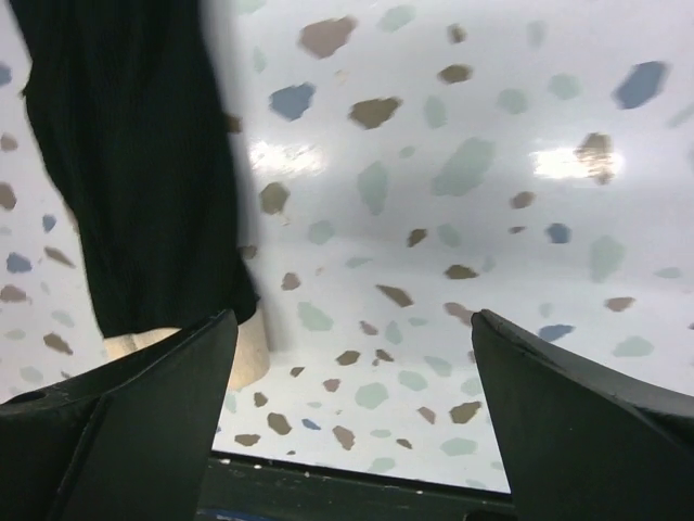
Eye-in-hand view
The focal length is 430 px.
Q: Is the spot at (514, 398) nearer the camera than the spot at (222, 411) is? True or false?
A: true
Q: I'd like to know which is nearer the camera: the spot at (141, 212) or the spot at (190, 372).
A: the spot at (190, 372)
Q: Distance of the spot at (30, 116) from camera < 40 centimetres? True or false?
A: true
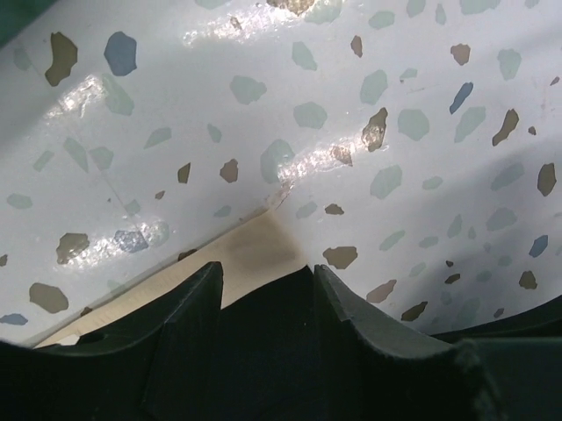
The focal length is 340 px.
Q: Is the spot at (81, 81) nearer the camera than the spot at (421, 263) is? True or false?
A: true
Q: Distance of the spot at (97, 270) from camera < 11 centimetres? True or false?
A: false
